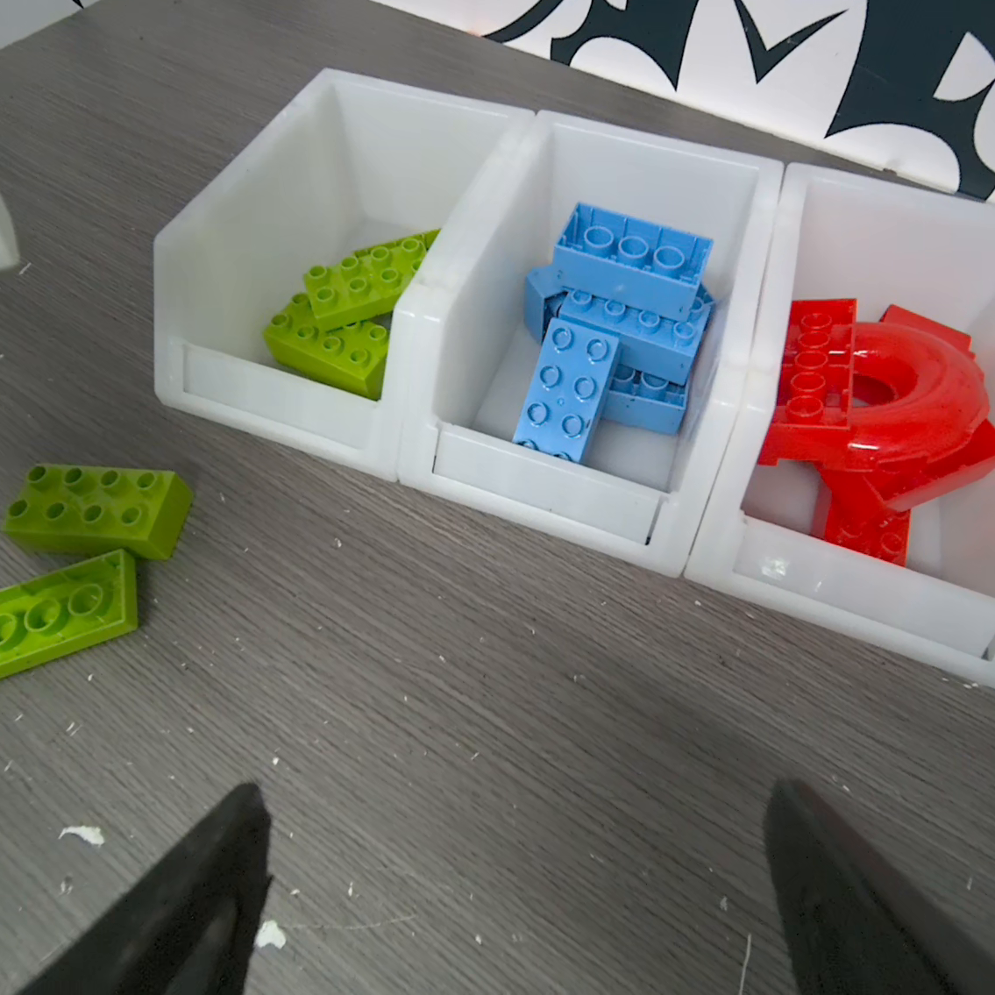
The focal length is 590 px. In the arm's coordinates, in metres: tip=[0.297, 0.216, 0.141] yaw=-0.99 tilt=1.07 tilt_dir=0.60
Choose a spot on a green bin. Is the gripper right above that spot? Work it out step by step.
Green bin: pixel (255, 244)
Going straight down, the gripper lands at: (531, 861)
Error right in the image ≈ -0.130 m
Error up in the image ≈ 0.238 m
Image right, in the arm's axes = (cos(yaw), sin(yaw)) = (cos(-0.99), sin(-0.99)) = (0.549, -0.836)
Image up, in the arm's axes = (-sin(yaw), cos(yaw)) = (0.836, 0.549)
Move = error right · image right + error up · image up = -0.130 · (0.549, -0.836) + 0.238 · (0.836, 0.549) = (0.128, 0.239) m
Target = tip + move = (0.297, 0.216) + (0.128, 0.239) = (0.425, 0.455) m
Length of the move = √(0.128² + 0.239²) = 0.271 m
Lined up (within 0.02 m)? 0.271 ≥ 0.02, so no
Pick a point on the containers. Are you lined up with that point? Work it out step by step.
Containers: pixel (774, 207)
Going straight down, the gripper lands at: (531, 861)
Error right in the image ≈ 0.110 m
Error up in the image ≈ 0.221 m
Image right, in the arm's axes = (cos(yaw), sin(yaw)) = (cos(-0.99), sin(-0.99)) = (0.549, -0.836)
Image up, in the arm's axes = (-sin(yaw), cos(yaw)) = (0.836, 0.549)
Move = error right · image right + error up · image up = 0.110 · (0.549, -0.836) + 0.221 · (0.836, 0.549) = (0.245, 0.029) m
Target = tip + move = (0.297, 0.216) + (0.245, 0.029) = (0.542, 0.245) m
Length of the move = √(0.245² + 0.029²) = 0.247 m
Lined up (within 0.02 m)? 0.247 ≥ 0.02, so no
